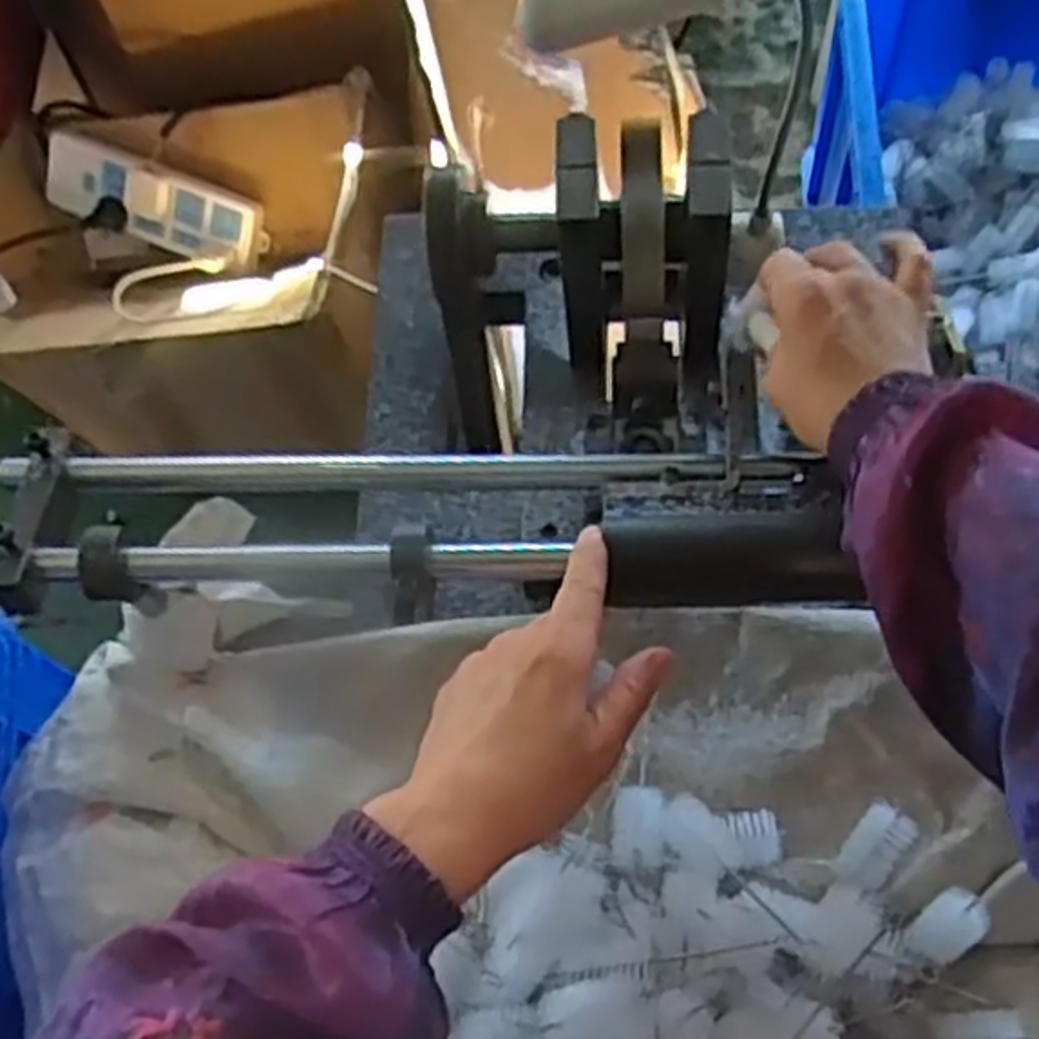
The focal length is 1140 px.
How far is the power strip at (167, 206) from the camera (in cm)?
118.3
